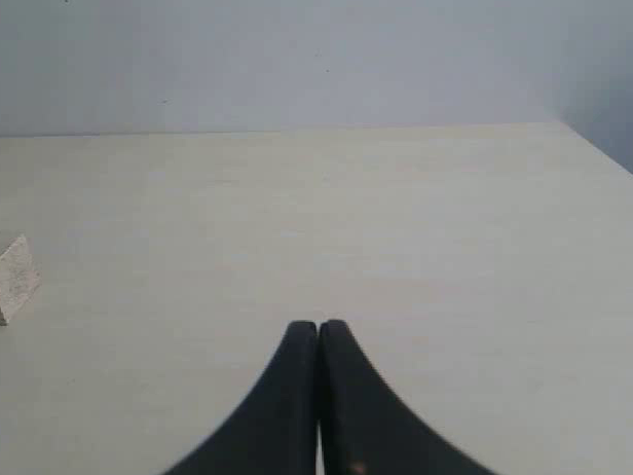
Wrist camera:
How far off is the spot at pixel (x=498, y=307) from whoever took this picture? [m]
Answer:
about 0.405 m
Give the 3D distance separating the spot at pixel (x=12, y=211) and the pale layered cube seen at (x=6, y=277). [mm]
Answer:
about 165 mm
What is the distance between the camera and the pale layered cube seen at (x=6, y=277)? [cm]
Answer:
about 37.6 cm
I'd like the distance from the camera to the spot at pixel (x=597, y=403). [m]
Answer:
about 0.334 m
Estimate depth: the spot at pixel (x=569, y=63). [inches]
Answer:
about 26.2 in
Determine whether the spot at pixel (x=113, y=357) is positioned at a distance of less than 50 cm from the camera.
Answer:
yes
